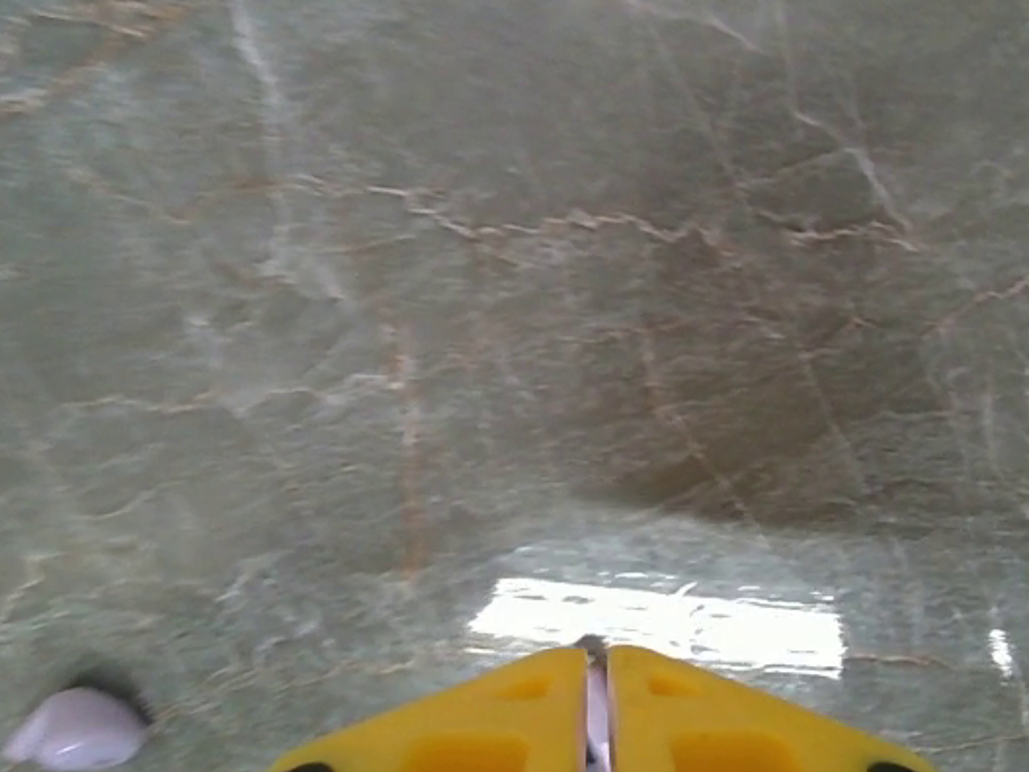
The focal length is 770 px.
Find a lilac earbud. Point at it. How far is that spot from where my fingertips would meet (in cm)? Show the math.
Where the fingertips would meet: at (598, 679), depth ≈ 9.3 cm
Lilac earbud: at (79, 728), depth ≈ 13.9 cm
Ahead = object depth - fingertip depth = 13.9 - 9.3 = 4.6 cm
Right of the fingertips ≈ -9.5 cm
Down from the fingertips ≈ 2.6 cm
Distance = √(ahead² + right² + down²) = √(4.6² + (-9.5)² + 2.6²) = 10.9 cm
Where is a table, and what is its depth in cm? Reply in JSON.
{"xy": [744, 223], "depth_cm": 9.9}
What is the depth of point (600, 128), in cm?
9.9
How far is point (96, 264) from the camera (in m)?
0.121
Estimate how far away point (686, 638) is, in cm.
11.8
